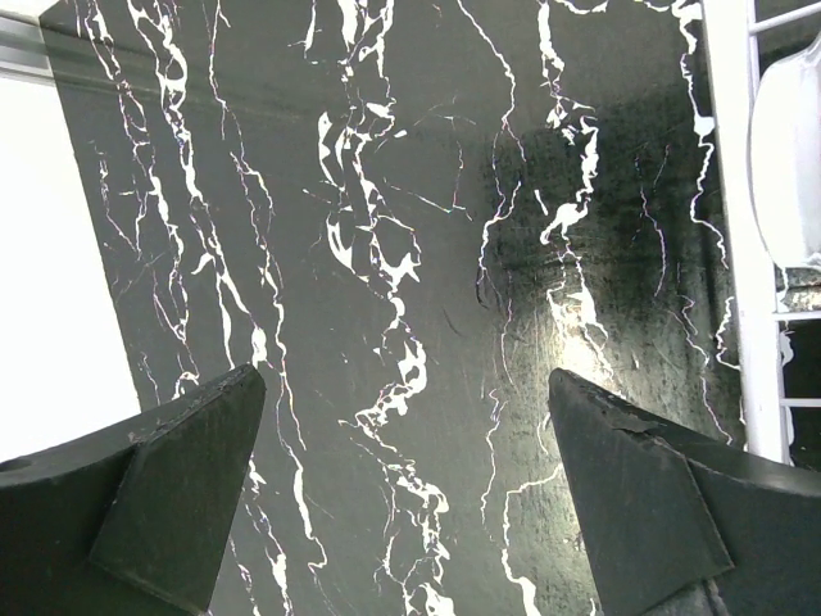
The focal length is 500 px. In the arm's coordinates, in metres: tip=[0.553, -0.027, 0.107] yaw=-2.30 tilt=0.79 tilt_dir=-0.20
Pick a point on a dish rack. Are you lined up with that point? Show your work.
Dish rack: pixel (731, 26)
Where the gripper would land if it went straight down: (499, 320)
Offset right in the picture ≈ 0.079 m
Offset up in the picture ≈ 0.112 m
Picture right, in the arm's axes = (cos(yaw), sin(yaw)) = (cos(-2.30), sin(-2.30)) = (-0.666, -0.746)
Picture up, in the arm's axes = (-sin(yaw), cos(yaw)) = (0.746, -0.666)
Move = offset right × picture right + offset up × picture up = 0.079 × (-0.666, -0.746) + 0.112 × (0.746, -0.666) = (0.031, -0.134) m
New position = tip + move = (0.553, -0.027) + (0.031, -0.134) = (0.584, -0.161) m
Distance to move = √(0.031² + (-0.134)²) = 0.138 m
Lined up (within 0.02 m)? 0.138 ≥ 0.02, so no
